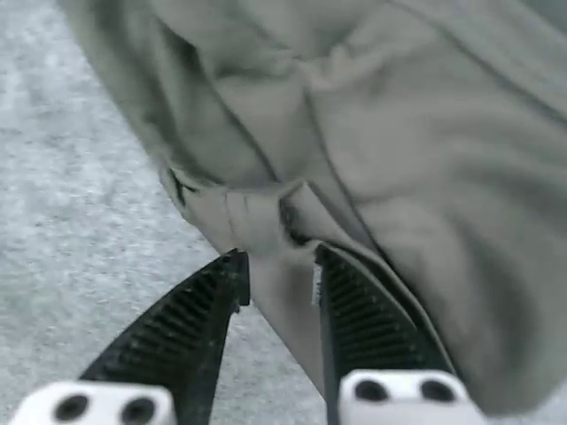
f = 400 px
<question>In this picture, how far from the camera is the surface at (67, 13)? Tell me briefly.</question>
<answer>The depth of the surface at (67, 13) is 5.1 inches.</answer>
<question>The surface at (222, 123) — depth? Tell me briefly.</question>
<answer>The depth at the surface at (222, 123) is 5.6 inches.</answer>
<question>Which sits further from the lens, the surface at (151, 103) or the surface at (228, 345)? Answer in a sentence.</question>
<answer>From the camera's viewpoint, the farther of the surface at (228, 345) and the surface at (151, 103) is the surface at (228, 345).</answer>
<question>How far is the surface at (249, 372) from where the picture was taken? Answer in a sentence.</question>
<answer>The range from the camera to the surface at (249, 372) is 8.1 inches.</answer>
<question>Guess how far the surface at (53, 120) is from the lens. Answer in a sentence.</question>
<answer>The surface at (53, 120) has a depth from the camera of 5.8 inches.</answer>
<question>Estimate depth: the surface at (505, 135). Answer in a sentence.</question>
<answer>Relative to the camera, the surface at (505, 135) sits at a depth of 5.4 inches.</answer>
